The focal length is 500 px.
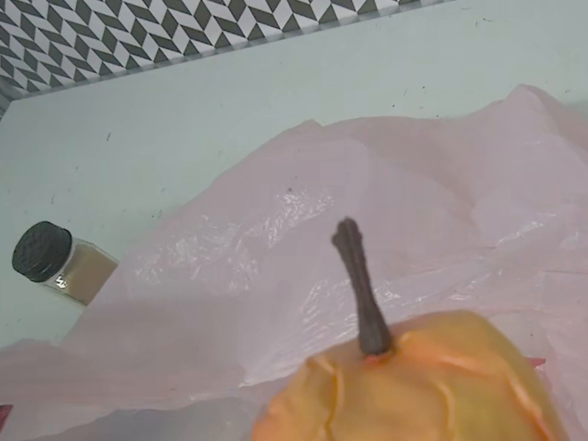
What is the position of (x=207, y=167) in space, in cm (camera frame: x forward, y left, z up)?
(51.7, 7.9, 4.5)

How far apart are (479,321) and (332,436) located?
3.0 cm

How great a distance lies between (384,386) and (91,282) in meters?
0.390

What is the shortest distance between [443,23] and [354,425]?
1.564 ft

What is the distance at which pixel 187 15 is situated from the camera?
2.054 feet

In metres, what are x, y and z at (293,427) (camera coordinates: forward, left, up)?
(0.064, 0.000, -0.026)

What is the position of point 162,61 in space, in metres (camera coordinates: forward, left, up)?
(0.689, 0.157, 0.183)

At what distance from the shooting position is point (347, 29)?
53.1 cm

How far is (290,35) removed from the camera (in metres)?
0.603

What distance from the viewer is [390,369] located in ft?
0.224

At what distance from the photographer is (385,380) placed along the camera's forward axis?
0.067 metres

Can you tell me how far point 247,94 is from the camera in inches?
21.63

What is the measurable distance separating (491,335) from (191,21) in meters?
0.621

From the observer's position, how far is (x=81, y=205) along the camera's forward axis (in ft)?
1.895

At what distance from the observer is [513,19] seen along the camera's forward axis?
0.437 metres

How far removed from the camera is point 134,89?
659 mm
